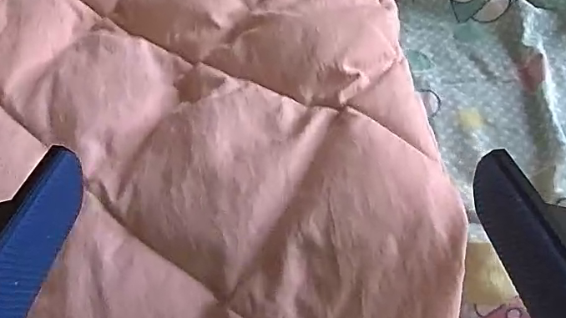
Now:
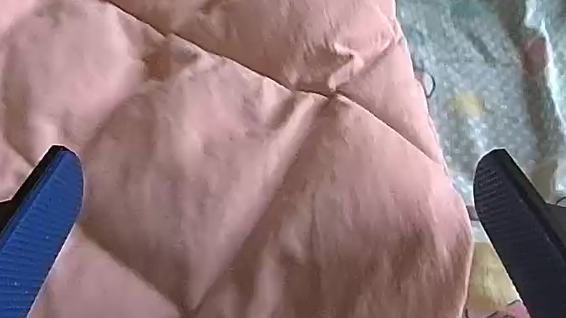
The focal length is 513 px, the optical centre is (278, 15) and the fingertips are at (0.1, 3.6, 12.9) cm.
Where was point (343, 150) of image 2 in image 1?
[353, 152]
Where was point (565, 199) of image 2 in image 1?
[564, 200]
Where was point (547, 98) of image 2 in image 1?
[545, 110]
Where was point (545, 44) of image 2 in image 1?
[543, 61]
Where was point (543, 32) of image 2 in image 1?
[540, 49]
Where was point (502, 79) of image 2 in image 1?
[502, 95]
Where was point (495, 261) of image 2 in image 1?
[496, 260]
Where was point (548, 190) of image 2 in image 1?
[547, 192]
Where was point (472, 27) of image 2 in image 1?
[474, 48]
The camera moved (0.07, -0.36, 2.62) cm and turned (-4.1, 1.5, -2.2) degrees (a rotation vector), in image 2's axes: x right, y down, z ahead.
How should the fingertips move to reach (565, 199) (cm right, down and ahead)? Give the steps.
Same point in image 1: (564, 200)
Lens distortion: too large to triangulate
Estimated depth ≈ 20.7 cm
Right of the camera ≈ 13.8 cm
Down from the camera ≈ 8.9 cm
From the fingertips = (right, down, depth) - fingertips = (13.8, 8.9, 20.7) - (0.1, 3.6, 12.9) = (13.7, 5.3, 7.8) cm
Between the fingers? no
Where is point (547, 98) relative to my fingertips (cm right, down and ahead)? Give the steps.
Same point in image 1: (545, 110)
Lens distortion: too large to triangulate
Estimated depth ≈ 26.5 cm
Right of the camera ≈ 15.5 cm
Down from the camera ≈ 4.8 cm
From the fingertips = (right, down, depth) - fingertips = (15.5, 4.8, 26.5) - (0.1, 3.6, 12.9) = (15.4, 1.2, 13.6) cm
Between the fingers? no
